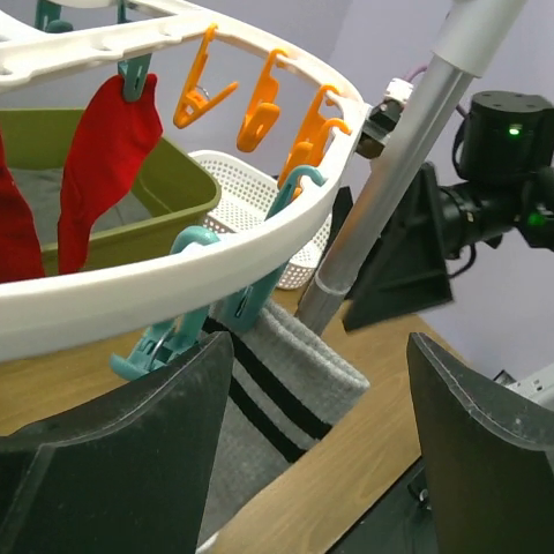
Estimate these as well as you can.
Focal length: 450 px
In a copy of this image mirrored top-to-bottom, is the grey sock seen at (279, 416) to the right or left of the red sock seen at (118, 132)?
right
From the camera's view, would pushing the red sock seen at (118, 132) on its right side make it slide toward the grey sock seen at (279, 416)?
no
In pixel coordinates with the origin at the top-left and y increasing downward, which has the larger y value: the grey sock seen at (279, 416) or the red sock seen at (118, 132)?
the grey sock
